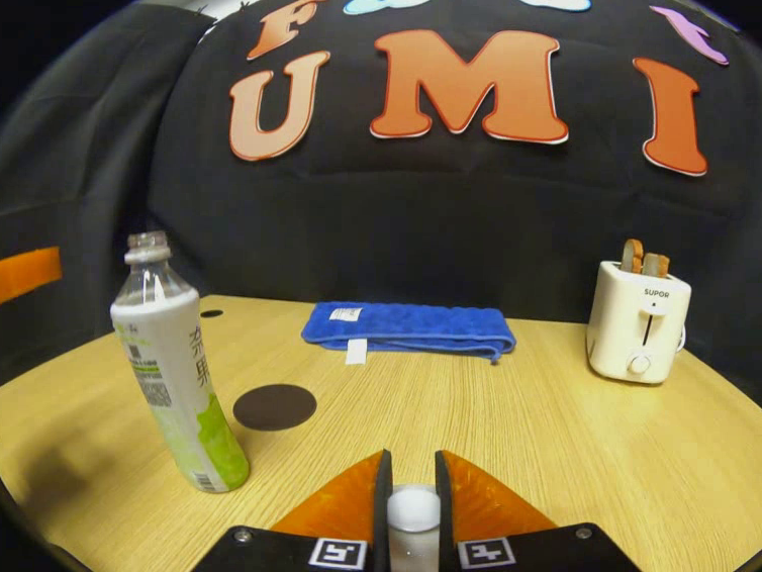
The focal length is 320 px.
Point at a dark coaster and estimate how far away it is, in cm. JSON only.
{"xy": [278, 404], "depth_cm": 33.6}
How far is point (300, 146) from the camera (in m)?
0.582
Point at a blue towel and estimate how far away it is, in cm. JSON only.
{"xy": [467, 331], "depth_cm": 52.3}
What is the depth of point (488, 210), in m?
0.566
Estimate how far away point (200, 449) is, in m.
0.169
